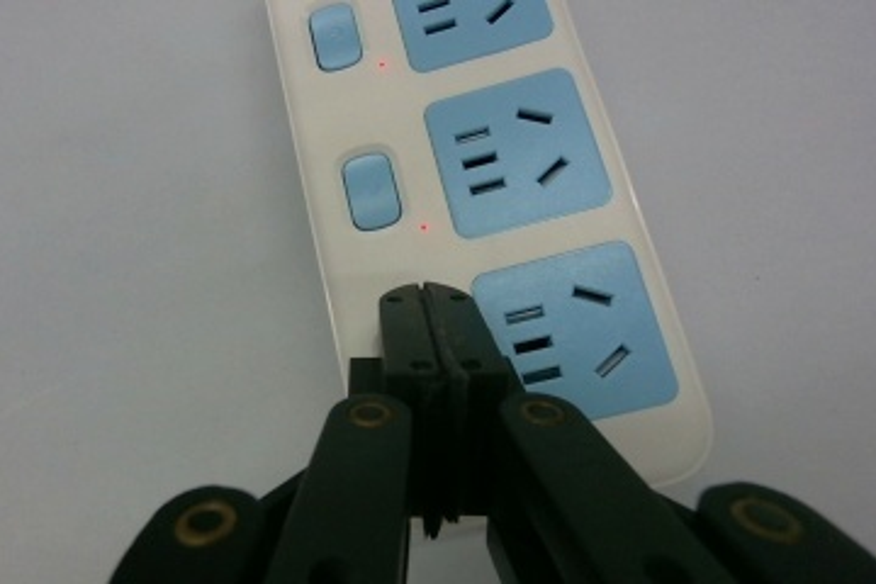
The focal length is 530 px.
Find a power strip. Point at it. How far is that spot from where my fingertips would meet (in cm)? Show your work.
Where the fingertips would meet: pixel (424, 327), depth ≈ 11.4 cm
Power strip: pixel (497, 208), depth ≈ 11.5 cm
Ahead = object depth - fingertip depth = 11.5 - 11.4 = 0.1 cm
Right of the fingertips ≈ 1.6 cm
Down from the fingertips ≈ -2.6 cm
Distance = √(ahead² + right² + down²) = √(0.1² + 1.6² + (-2.6)²) = 3.1 cm
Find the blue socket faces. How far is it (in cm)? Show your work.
Pixel: (573, 329)
Edges: (550, 255), (601, 418)
Apparent span = √((601 - 550)² + (418 - 255)²) = 171 px
Physical span ≈ 3.4 cm
Depth = focal length · physical span / apparent span = 530 · 3.4 / 171 = 10.5 cm
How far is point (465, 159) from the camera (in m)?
0.118
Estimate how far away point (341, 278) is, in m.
0.118
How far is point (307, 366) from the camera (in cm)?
14.5
